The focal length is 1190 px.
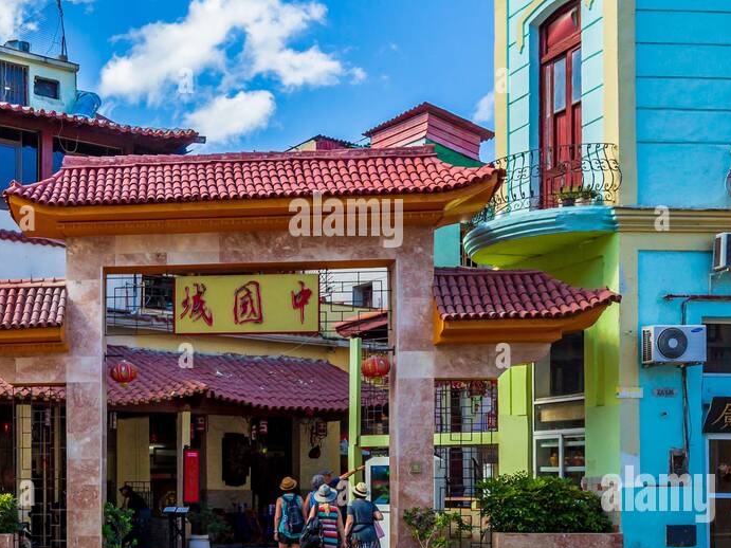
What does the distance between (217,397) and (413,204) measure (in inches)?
296

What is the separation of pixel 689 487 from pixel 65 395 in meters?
9.48

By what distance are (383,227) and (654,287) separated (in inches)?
156

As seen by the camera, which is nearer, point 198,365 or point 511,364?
point 511,364

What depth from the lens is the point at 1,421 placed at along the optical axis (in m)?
22.5

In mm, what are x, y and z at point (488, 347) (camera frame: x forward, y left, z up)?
(16786, -1726, -1035)

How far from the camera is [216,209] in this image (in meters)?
16.5

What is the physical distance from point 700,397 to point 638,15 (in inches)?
218

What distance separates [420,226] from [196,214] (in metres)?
3.18

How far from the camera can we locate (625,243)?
16999 mm

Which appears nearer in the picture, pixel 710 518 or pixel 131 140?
pixel 710 518

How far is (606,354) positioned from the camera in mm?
17206

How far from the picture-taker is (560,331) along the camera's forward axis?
55.0ft

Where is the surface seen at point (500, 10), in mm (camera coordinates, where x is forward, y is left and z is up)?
(20396, -2317, 4520)

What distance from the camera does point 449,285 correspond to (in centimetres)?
1709

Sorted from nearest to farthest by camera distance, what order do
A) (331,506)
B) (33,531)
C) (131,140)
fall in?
(331,506) → (33,531) → (131,140)

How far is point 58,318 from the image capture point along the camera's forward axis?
16.6m

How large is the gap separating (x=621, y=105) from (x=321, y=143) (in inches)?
607

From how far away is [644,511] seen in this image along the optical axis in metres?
16.6

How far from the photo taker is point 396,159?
17424mm

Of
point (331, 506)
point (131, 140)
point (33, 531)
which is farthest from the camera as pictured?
point (131, 140)

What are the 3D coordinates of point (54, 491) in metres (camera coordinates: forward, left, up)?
(22.86, 6.00, -4.19)

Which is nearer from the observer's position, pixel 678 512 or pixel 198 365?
pixel 678 512
